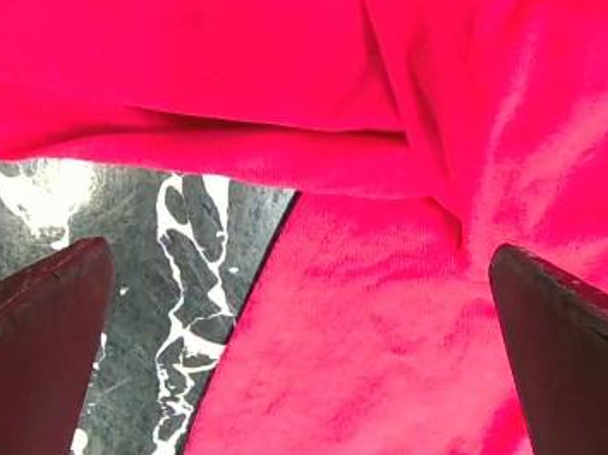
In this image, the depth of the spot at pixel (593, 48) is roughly 18.0 centimeters.
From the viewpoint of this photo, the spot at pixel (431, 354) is 25.4 centimeters away.
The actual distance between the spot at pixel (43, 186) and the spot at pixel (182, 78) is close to 6.2 centimeters.
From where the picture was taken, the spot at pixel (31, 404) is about 11.1 centimeters away.
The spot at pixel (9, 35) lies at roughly 19.1 centimeters from the camera.
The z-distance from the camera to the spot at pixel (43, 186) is 21.9 centimeters.
